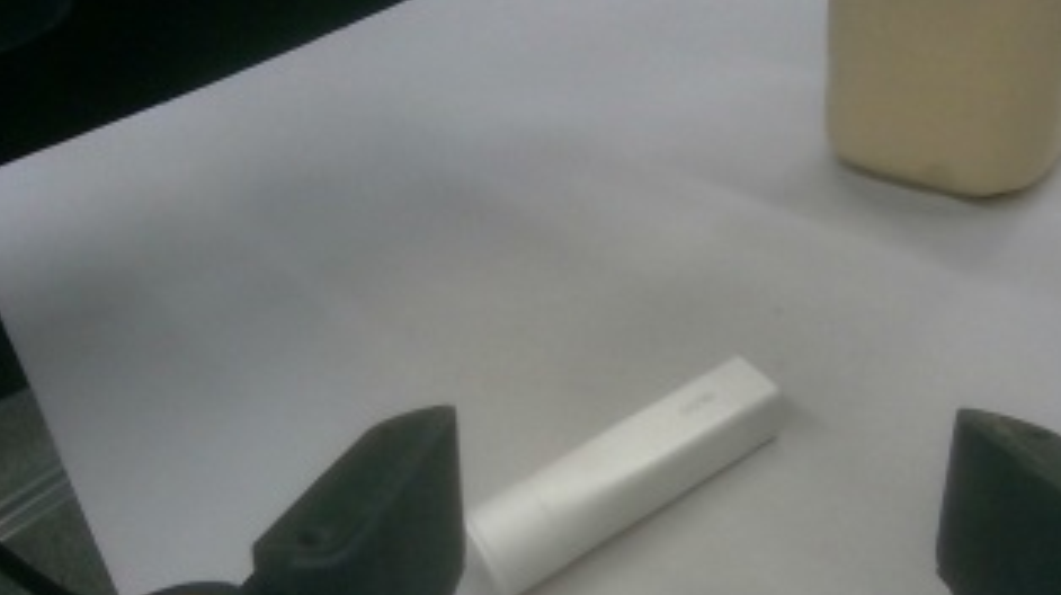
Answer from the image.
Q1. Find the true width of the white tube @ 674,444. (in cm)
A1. 2.3 cm

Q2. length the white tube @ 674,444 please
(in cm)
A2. 8.6 cm

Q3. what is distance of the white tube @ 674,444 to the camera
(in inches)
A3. 7.4 in

